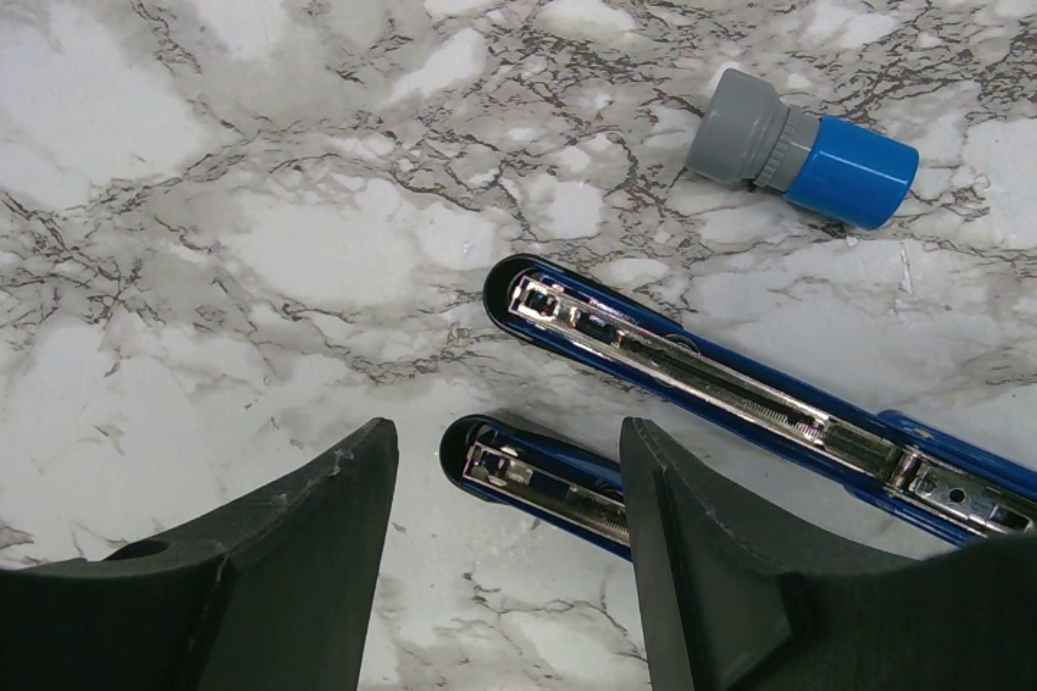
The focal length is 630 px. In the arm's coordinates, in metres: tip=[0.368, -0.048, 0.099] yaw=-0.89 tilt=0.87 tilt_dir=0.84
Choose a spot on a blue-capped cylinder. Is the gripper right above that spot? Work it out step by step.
Blue-capped cylinder: at (838, 169)
Where the gripper would land: (562, 400)
Offset right in the image ≈ 0.088 m
Offset up in the image ≈ 0.073 m
Image right, in the arm's axes = (cos(yaw), sin(yaw)) = (cos(-0.89), sin(-0.89)) = (0.629, -0.777)
Image up, in the arm's axes = (-sin(yaw), cos(yaw)) = (0.777, 0.629)
Move = offset right · image right + offset up · image up = 0.088 · (0.629, -0.777) + 0.073 · (0.777, 0.629) = (0.112, -0.022) m
Target = tip + move = (0.368, -0.048) + (0.112, -0.022) = (0.480, -0.070) m
Distance to move = √(0.112² + (-0.022)²) = 0.114 m
Lined up (within 0.02 m)? 0.114 ≥ 0.02, so no
